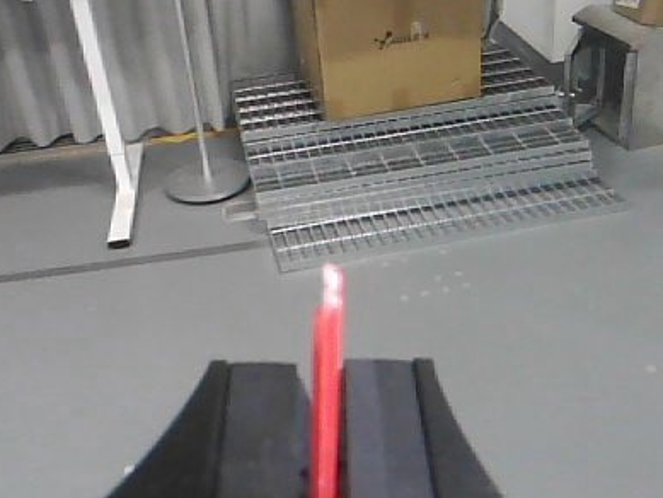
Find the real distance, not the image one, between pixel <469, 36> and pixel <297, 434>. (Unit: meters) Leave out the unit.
2.37
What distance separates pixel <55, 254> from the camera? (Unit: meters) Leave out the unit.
2.29
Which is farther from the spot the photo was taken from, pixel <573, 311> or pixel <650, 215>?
pixel <650, 215>
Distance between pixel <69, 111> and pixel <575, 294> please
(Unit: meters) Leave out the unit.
1.78
